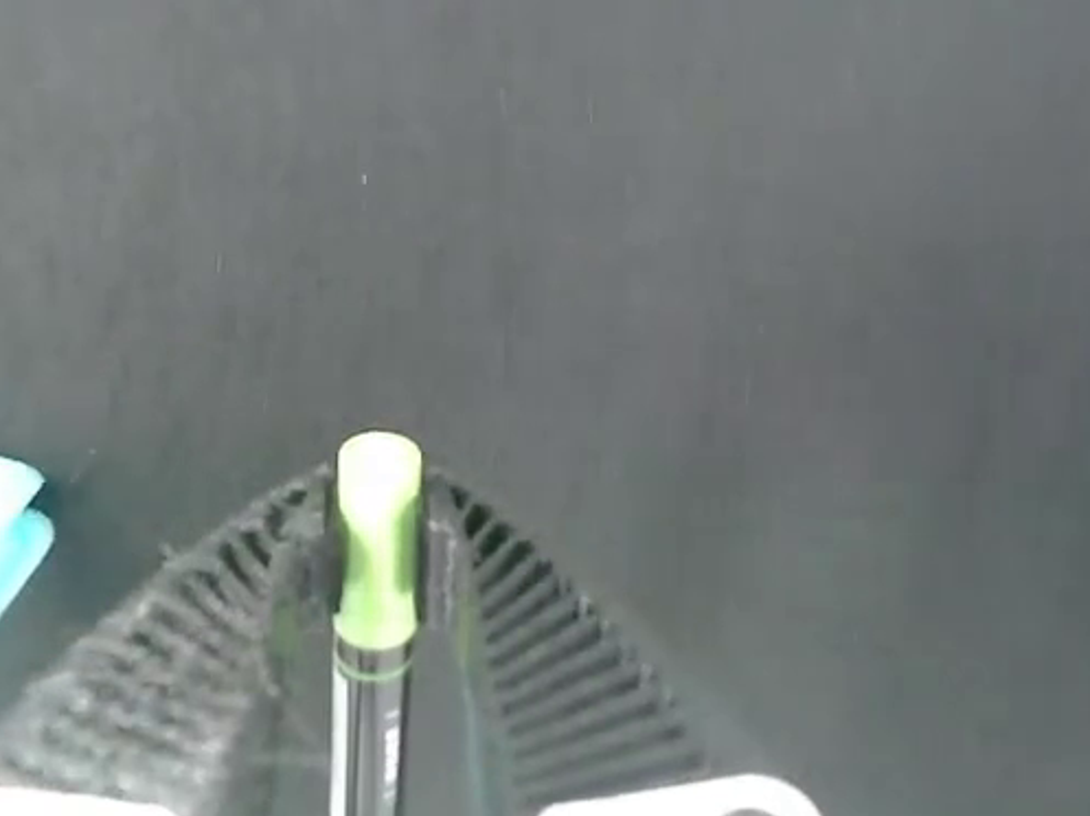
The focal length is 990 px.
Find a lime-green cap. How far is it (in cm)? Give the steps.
Pixel: (378, 496)
Edge pixels: (378, 433), (378, 652)
Span in pixels = 652 − 433 = 219 px
True span ≈ 2.9 cm
Distance from the camera = focal length × true span / span in pixels = 990 × 2.9 / 219 = 13.1 cm
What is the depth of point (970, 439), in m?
0.282
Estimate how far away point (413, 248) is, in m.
0.290
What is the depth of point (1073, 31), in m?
0.283
